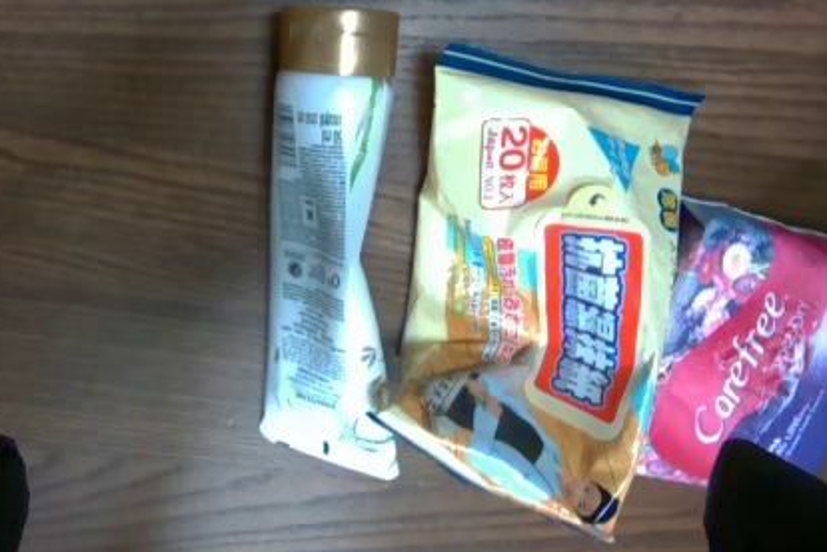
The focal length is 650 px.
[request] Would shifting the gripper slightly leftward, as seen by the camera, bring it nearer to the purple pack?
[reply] no
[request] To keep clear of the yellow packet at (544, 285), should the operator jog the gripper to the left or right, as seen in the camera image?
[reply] left
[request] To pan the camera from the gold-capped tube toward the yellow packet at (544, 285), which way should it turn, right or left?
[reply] right
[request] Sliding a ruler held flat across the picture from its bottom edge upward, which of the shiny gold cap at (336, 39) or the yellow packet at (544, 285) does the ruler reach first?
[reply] the yellow packet
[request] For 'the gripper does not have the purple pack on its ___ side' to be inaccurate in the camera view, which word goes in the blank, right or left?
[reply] right
